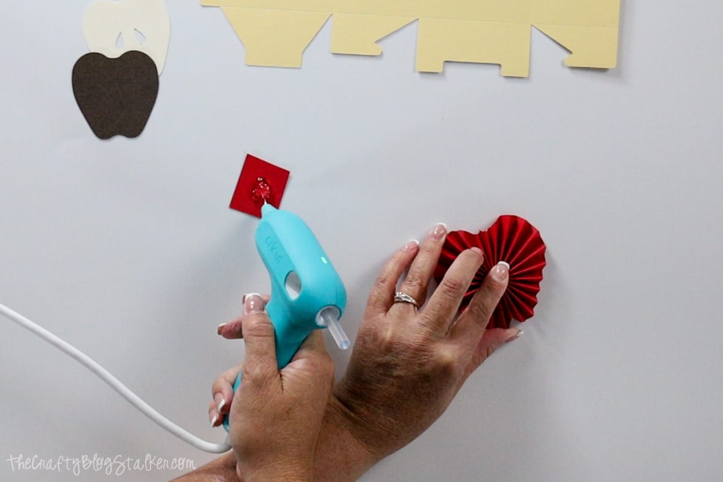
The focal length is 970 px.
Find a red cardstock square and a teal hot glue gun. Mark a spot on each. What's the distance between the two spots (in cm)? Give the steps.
Red cardstock square: at (252, 183), depth ~ 71.4 cm
Teal hot glue gun: at (297, 284), depth ~ 62.1 cm
Gap in the image plane ~ 8.0 cm
Depth gap = 71.4 - 62.1 = 9.3 cm
Distance = sqrt(gap in the image plane**2 + depth gap**2) = sqrt(8.0**2 + 9.3**2) = 12.3 cm
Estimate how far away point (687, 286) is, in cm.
72.4
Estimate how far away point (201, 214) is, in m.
0.72
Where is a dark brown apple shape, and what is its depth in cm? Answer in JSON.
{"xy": [115, 93], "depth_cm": 71.1}
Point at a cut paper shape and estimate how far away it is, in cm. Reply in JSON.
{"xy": [496, 250], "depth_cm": 70.9}
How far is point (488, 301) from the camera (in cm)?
69.8
